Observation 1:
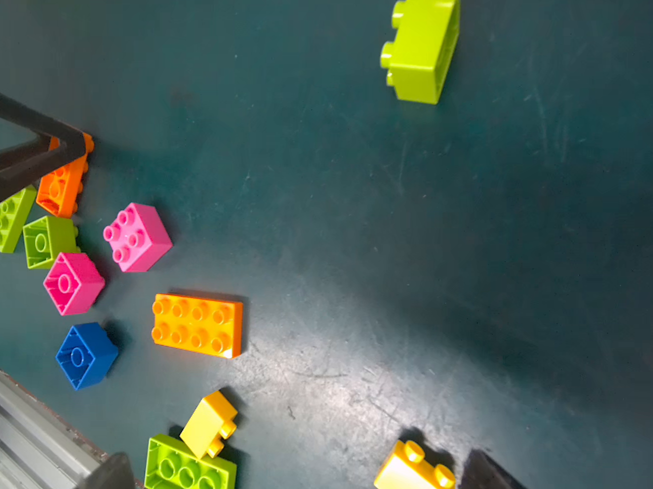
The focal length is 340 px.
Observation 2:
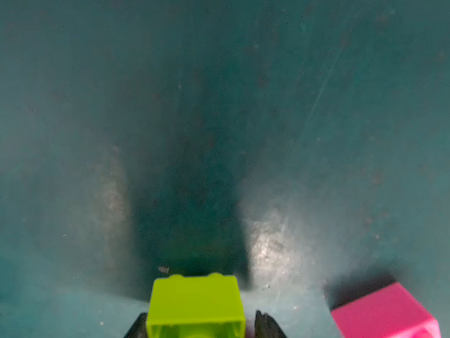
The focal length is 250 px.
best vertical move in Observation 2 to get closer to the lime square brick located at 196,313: up
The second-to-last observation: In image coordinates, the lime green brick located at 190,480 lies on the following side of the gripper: left.
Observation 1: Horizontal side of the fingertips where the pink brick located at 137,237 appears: left
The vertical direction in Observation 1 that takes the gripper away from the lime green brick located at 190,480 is up.
